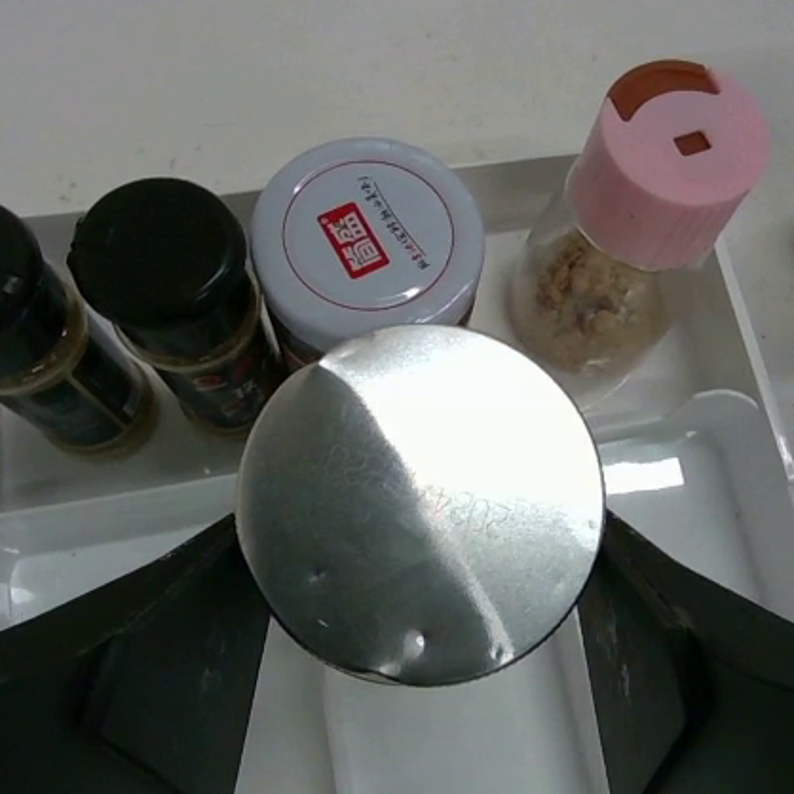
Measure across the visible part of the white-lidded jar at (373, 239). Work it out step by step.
Real size ≈ 6.0 cm
Edges: (257, 270), (477, 212)
Size in the image = sqrt((477 - 257)^2 + (270 - 212)^2) = 228 px
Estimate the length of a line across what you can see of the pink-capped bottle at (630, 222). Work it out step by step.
Real size ≈ 4.4 cm
Edges: (566, 183), (694, 261)
Size in the image = sqrt((694 - 566)^2 + (261 - 183)^2) = 150 px
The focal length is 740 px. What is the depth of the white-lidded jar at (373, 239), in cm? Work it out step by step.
Depth = focal length * real size / size in the image = 740 * 6.0 / 228 = 19.5 cm
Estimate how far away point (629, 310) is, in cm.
24.6
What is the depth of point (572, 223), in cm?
22.3
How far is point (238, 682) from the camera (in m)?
0.124
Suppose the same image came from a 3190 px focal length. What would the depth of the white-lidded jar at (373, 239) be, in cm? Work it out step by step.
Depth = focal length * real size / size in the image = 3190 * 6.0 / 228 = 83.9 cm
